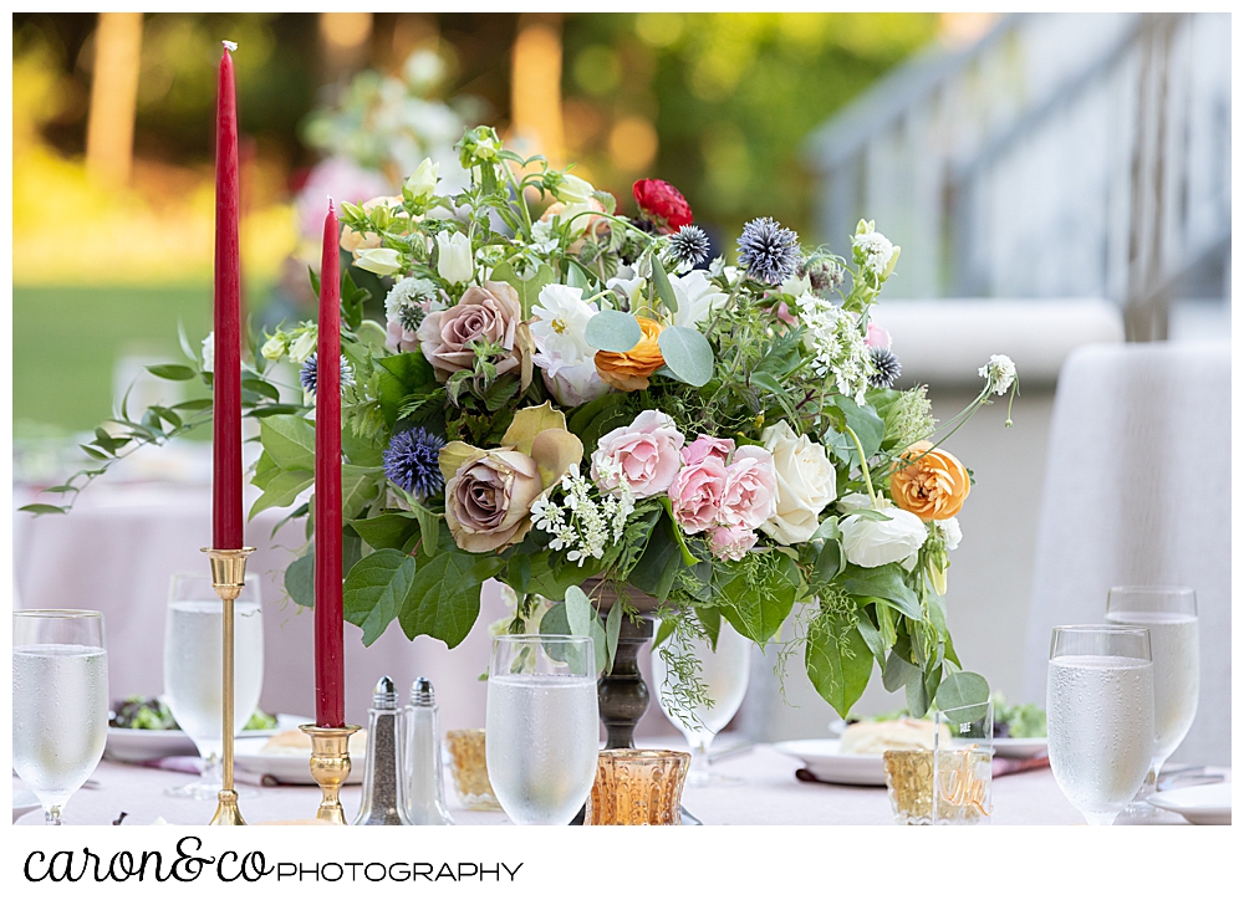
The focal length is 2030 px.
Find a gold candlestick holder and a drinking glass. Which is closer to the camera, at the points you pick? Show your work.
Gold candlestick holder: pixel (228, 594), depth ~ 106.8 cm
Drinking glass: pixel (1166, 673), depth ~ 137.0 cm
Depths: 106.8 < 137.0
Closer: gold candlestick holder
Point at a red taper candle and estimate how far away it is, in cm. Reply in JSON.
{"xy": [326, 499], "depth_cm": 105.1}
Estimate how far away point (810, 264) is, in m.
1.19
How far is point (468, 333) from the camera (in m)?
1.16
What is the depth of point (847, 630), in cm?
117.3
